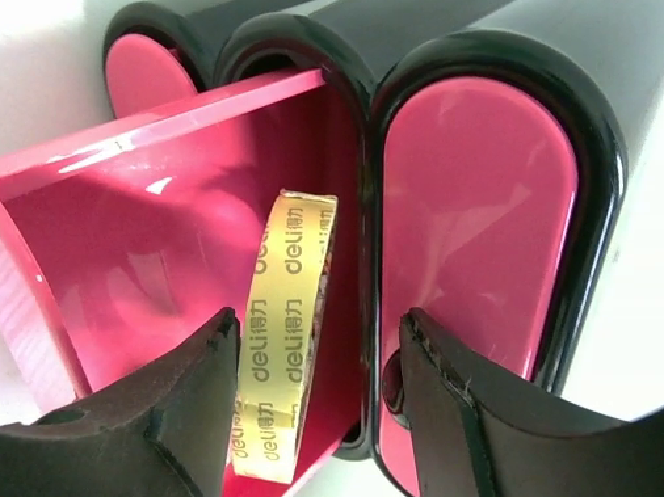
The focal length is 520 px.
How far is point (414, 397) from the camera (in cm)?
12.2
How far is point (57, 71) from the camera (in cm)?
18.3
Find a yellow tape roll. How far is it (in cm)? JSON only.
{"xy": [286, 299], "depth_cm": 13.3}
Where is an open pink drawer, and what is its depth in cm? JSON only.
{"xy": [96, 220], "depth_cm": 13.6}
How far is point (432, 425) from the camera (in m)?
0.102
